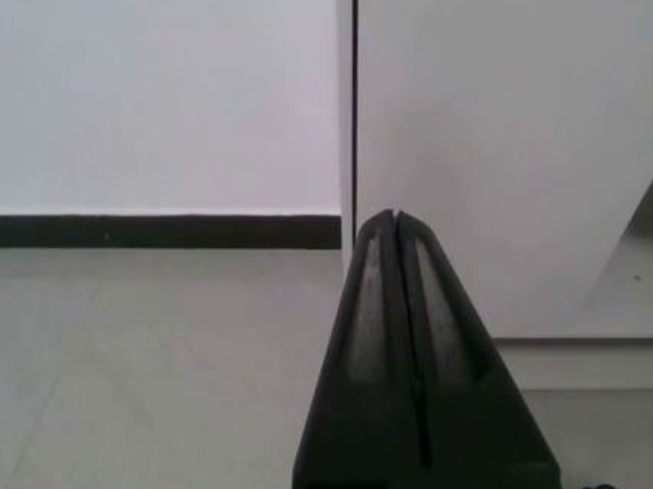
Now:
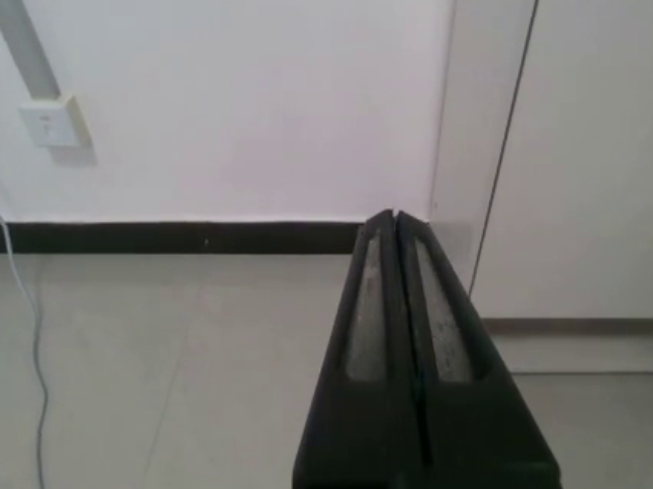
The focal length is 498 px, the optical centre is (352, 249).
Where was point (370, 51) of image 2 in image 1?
[248, 25]
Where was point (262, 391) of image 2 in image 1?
[141, 408]
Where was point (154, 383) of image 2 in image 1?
[25, 398]
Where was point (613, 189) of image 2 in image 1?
[496, 203]
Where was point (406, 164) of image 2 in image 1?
[310, 154]
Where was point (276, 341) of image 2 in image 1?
[165, 349]
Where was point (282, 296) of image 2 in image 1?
[180, 298]
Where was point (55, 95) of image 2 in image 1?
out of view
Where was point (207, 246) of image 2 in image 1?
[102, 241]
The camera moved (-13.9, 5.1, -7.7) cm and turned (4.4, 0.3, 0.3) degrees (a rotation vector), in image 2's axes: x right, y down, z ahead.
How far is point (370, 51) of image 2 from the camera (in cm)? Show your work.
Same point in image 1: (248, 25)
Lens distortion: small
Without the rotation = (248, 25) rotated by (-4.4, -0.3, -0.3) degrees = (247, 70)
Parallax in x = 247 - 370 = -123 px
Pixels from centre = 247 - 352 = -105 px
Depth = (focal length × move right - pixels from centre × move ahead) / parallax = (498 × (-13.9) - (-105) × (-7.7)) / (-123) = (-6922.2 - 808.5) / (-123) = -7730.7 / (-123) = 62.9 cm
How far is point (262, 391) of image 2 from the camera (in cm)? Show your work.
Same point in image 1: (141, 408)
Lens distortion: small
Without the rotation = (141, 408) rotated by (-4.4, -0.3, -0.3) degrees = (133, 453)
Parallax in x = 133 - 262 = -129 px
Pixels from centre = 133 - 352 = -219 px
Depth = (focal length × move right - pixels from centre × move ahead) / parallax = (498 × (-13.9) - (-219) × (-7.7)) / (-129) = (-6922.2 - 1686.3) / (-129) = -8608.5 / (-129) = 66.7 cm
